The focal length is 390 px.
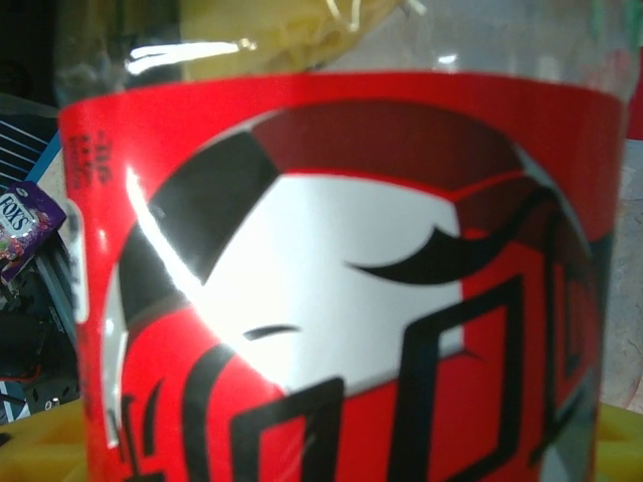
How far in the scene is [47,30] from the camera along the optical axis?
0.258 feet

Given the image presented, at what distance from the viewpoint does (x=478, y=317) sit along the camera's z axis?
2.10 inches

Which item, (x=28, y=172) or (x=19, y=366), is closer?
(x=19, y=366)

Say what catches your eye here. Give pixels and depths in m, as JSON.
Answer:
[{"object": "red-labelled bottle", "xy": [342, 281], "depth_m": 0.050}]

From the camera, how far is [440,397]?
0.168 feet

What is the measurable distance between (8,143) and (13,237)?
0.193m

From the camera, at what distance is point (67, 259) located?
1.516 ft

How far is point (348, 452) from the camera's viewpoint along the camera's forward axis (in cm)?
5.0

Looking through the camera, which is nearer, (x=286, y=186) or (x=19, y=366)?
(x=286, y=186)

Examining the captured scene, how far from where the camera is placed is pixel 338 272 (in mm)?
51

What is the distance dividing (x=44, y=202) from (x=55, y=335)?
198mm

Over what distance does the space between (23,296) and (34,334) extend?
94mm

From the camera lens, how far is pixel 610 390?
0.622ft

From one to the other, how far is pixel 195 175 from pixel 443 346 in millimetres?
39

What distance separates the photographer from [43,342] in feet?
1.337

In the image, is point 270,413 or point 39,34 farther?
point 39,34

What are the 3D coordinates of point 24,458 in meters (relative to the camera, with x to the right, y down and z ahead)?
(-0.044, 0.031, 0.057)

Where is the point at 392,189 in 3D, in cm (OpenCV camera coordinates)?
(0.9, -0.7, 5.2)
